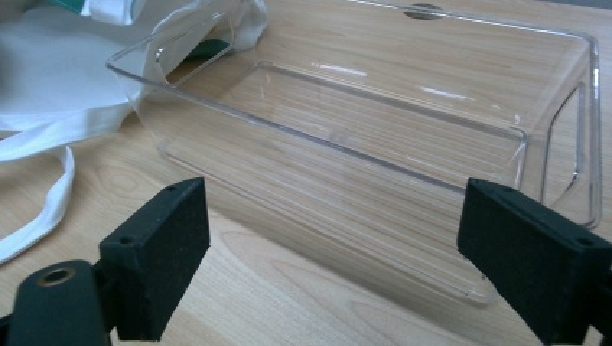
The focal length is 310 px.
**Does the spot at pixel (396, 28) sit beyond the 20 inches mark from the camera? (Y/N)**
N

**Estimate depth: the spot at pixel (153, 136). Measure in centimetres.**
Somewhere near 25.2 centimetres.

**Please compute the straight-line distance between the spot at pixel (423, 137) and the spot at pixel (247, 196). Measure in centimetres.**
The distance is about 14.4 centimetres.

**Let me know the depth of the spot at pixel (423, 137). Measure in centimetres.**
That's 24.8 centimetres.

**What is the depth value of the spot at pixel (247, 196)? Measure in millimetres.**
It's roughly 218 millimetres from the lens.

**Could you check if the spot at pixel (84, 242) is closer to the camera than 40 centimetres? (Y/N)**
Y

